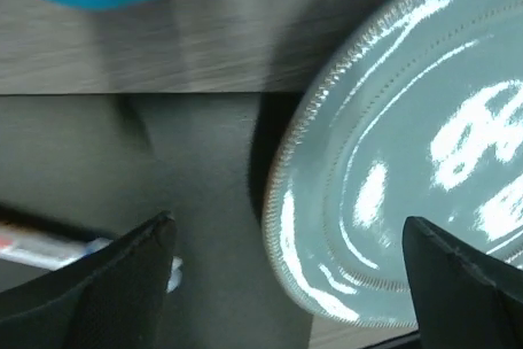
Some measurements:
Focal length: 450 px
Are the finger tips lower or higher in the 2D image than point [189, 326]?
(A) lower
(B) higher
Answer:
(B)
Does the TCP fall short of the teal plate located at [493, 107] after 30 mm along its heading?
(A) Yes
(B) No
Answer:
(A)
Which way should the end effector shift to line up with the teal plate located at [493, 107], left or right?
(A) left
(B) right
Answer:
(B)
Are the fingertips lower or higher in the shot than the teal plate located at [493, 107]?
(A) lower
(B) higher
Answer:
(A)
